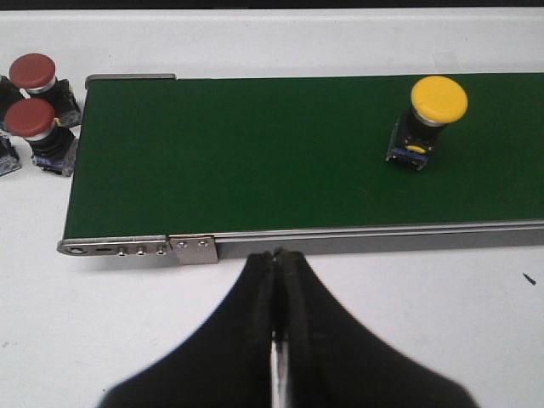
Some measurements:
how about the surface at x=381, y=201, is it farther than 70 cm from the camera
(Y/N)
N
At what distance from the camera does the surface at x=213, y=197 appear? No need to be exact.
33 cm
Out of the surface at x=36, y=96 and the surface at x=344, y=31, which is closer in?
the surface at x=36, y=96
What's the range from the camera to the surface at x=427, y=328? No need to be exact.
36 cm
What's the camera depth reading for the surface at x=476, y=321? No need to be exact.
36 cm
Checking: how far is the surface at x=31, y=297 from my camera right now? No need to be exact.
35 cm
